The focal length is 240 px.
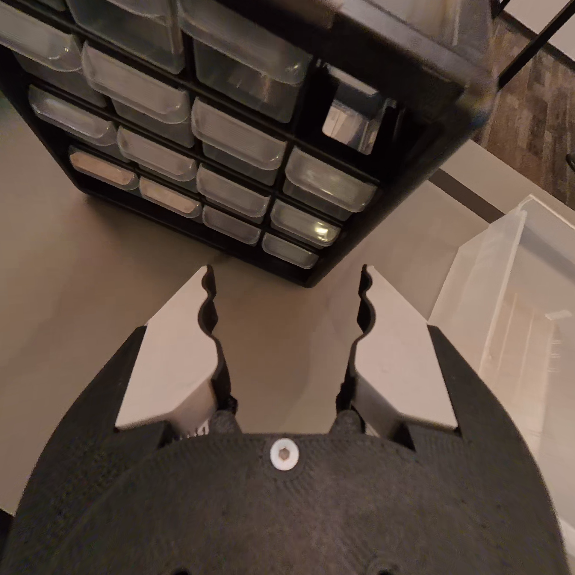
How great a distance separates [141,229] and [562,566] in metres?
0.315

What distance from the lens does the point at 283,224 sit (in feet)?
0.615

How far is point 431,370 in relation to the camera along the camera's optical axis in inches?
2.83

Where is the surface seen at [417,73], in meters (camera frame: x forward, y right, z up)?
(0.084, 0.045, 0.074)

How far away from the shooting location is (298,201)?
6.99 inches

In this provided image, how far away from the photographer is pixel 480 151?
47.6 centimetres

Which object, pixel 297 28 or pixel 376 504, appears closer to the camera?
pixel 376 504

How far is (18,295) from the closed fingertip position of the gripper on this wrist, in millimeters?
243

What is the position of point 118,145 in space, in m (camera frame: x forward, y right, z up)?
(0.173, -0.121, 0.102)

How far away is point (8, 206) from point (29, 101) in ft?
0.401

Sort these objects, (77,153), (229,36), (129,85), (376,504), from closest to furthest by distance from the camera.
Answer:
(376,504)
(229,36)
(129,85)
(77,153)

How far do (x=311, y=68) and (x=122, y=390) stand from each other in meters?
0.139

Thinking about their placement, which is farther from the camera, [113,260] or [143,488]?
[113,260]

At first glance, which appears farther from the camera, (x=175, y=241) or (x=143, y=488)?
(x=175, y=241)

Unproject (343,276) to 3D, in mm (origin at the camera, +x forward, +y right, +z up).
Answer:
(302, 69, 14)

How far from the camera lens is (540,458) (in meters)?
0.279

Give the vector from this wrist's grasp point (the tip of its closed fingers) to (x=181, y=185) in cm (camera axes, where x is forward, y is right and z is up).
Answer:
(5.2, -9.1, 7.2)

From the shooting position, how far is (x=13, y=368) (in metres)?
0.193

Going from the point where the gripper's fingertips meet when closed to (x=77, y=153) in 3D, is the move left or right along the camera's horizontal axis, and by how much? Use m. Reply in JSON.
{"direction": "left", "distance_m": 0.179}

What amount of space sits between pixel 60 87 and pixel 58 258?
143 mm

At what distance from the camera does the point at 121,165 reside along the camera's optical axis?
20.5cm

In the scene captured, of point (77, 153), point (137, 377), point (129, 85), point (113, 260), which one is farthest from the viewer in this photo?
point (113, 260)

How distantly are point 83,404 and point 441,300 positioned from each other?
0.359 metres

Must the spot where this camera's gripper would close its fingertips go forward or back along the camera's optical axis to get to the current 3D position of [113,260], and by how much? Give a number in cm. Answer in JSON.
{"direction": "forward", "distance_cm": 8.7}

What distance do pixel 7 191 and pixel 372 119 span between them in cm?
35.9

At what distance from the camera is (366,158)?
14.2 centimetres

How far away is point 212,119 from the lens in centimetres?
13.4
